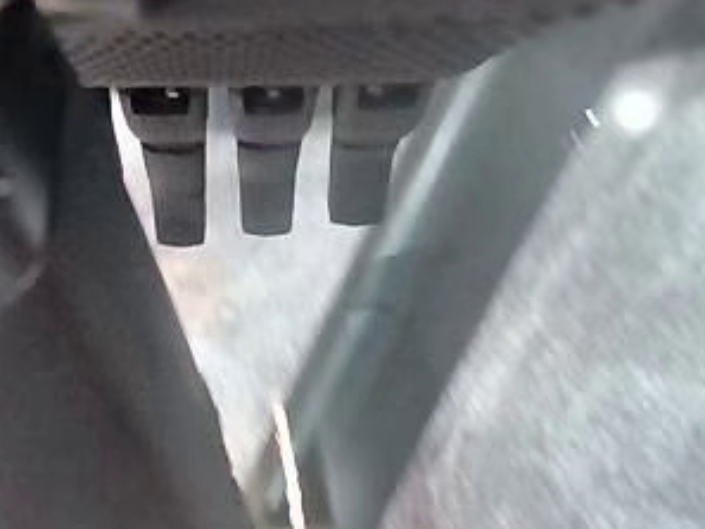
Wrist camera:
Point column 644, row 236 is how far from the camera?
Answer:
Approx. 63.6 cm.
Range to point column 5, row 69?
Answer:
Approx. 5.4 cm.
Of point column 129, row 41 and point column 129, row 112, which has the smaller depth?
Answer:
Point column 129, row 41.
What depth does the camera see point column 592, row 466 at?
Answer:
Approx. 63.0 cm.
If I'm looking through this camera, how far away is point column 217, row 3?
Answer:
Approx. 5.9 cm.
What is the distance between the camera and point column 214, row 10?
Answer:
Approx. 6.0 cm.
